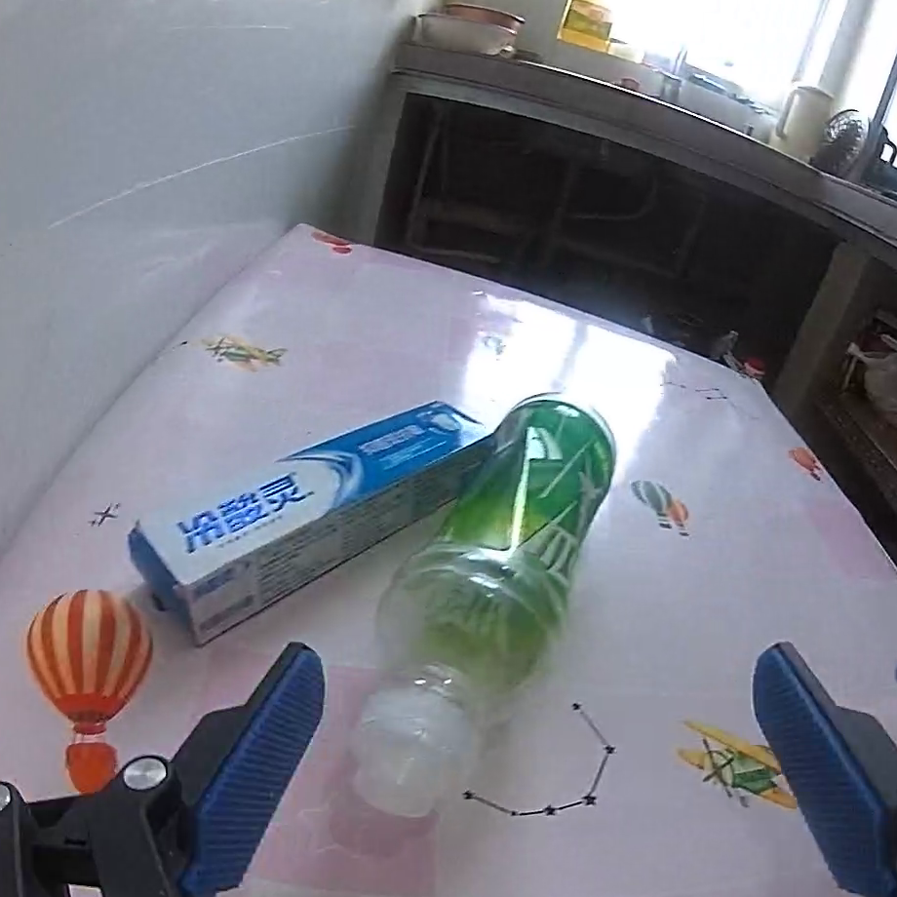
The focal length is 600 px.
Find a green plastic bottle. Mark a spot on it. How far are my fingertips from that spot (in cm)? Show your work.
Where the fingertips would meet: at (530, 651), depth ≈ 13.1 cm
Green plastic bottle: at (474, 607), depth ≈ 19.8 cm
Ahead = object depth - fingertip depth = 19.8 - 13.1 = 6.7 cm
Right of the fingertips ≈ -1.9 cm
Down from the fingertips ≈ 0.3 cm
Total distance = sqrt(ahead^2 + right^2 + down^2) = sqrt(6.7^2 + (-1.9)^2 + 0.3^2) = 7.0 cm
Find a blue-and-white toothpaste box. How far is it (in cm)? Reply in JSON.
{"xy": [225, 555], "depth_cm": 21.1}
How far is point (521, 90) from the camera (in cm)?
97.7
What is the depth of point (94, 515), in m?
0.240
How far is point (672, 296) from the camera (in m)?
1.524
